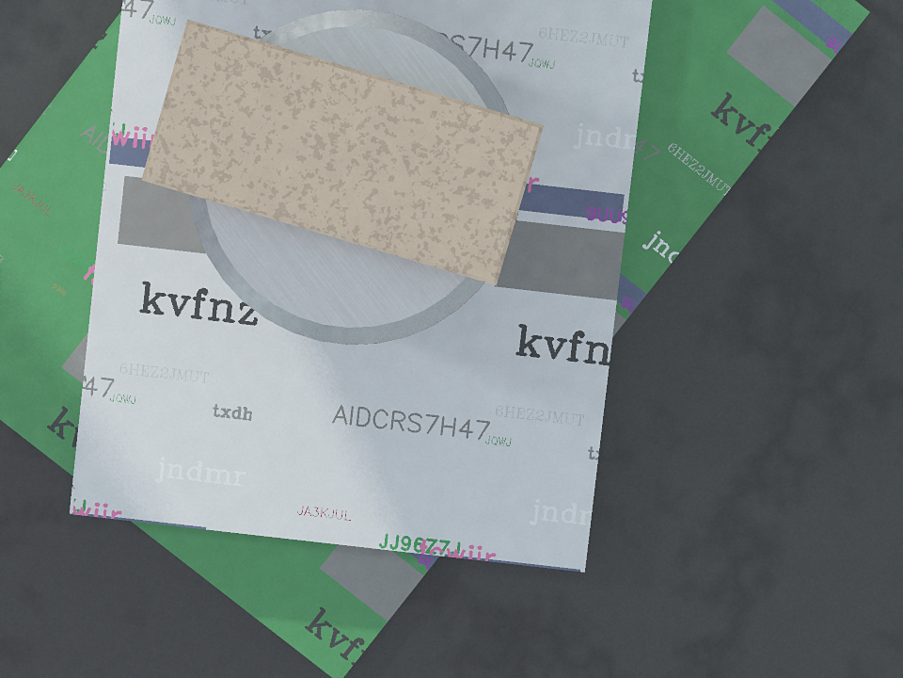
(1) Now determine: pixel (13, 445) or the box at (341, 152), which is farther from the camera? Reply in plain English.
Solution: It would be pixel (13, 445).
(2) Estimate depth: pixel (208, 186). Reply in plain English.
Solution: 46.5 cm.
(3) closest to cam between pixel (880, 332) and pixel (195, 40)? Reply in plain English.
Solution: Pixel (195, 40) is closest.
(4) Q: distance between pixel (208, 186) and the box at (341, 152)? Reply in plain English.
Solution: Straight line: 2.8 cm.
